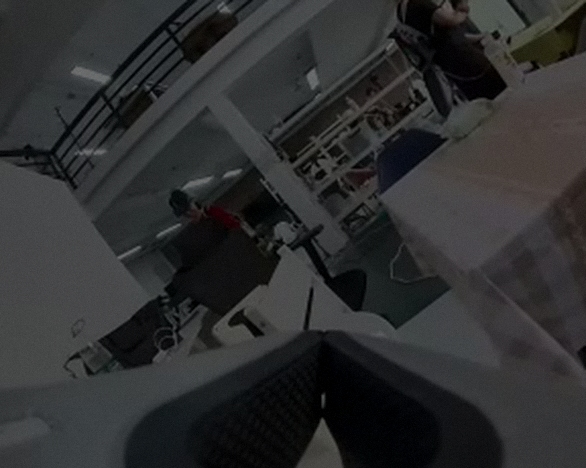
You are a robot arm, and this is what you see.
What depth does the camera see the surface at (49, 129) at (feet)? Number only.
13.2
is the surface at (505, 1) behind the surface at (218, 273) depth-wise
Yes.
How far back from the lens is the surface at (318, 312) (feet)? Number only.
2.5
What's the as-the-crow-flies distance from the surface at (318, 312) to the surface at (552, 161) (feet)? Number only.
1.9
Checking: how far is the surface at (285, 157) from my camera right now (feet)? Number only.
11.4
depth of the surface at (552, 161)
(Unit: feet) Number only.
1.2
